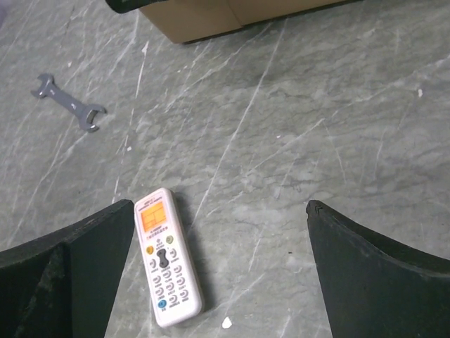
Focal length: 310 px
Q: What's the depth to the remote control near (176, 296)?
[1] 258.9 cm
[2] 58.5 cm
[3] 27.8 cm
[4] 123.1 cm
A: [3]
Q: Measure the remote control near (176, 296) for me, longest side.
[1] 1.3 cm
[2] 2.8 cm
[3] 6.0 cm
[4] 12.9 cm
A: [4]
